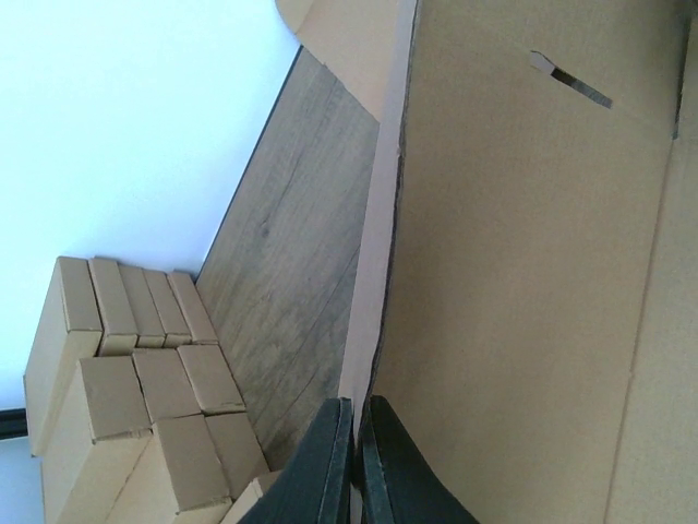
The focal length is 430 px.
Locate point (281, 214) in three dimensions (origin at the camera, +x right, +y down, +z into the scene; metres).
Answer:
(-0.079, -0.057, 0.474)

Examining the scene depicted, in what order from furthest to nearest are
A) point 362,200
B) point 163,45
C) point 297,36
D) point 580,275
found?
point 297,36, point 163,45, point 362,200, point 580,275

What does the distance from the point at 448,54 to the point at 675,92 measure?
14.3 centimetres

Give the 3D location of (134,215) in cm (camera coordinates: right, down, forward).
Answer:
(-27.4, -6.3, 53.2)

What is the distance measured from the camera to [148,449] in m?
0.408

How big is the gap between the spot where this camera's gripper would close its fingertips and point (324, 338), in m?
0.312

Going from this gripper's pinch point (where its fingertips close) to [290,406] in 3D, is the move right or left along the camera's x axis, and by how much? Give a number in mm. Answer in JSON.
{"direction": "left", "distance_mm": 64}

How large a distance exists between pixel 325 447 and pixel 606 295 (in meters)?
0.183

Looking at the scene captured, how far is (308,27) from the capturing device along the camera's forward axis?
468 millimetres

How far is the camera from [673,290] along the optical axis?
0.683ft

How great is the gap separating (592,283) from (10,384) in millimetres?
717

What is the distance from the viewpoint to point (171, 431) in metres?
0.411

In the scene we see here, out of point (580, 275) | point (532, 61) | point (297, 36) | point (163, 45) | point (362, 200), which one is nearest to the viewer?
point (532, 61)

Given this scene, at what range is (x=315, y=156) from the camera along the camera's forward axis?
44.2 centimetres

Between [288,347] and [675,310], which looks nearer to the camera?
[675,310]

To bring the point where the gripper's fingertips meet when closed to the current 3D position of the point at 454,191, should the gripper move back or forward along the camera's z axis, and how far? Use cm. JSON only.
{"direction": "forward", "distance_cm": 5.6}

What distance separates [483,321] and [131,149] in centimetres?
46.8

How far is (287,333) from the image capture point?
1.461ft

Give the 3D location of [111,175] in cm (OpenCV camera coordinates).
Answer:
(-27.8, -10.4, 48.8)

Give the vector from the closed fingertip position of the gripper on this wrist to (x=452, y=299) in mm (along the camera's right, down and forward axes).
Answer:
(34, -23, 55)

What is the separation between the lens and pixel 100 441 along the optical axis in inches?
14.76

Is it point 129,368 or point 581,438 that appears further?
point 129,368

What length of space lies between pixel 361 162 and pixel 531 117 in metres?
0.237

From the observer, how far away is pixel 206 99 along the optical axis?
0.495 meters

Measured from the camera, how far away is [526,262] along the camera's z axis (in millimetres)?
169

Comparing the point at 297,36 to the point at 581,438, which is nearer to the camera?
the point at 581,438

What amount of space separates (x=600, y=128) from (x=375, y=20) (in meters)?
0.280
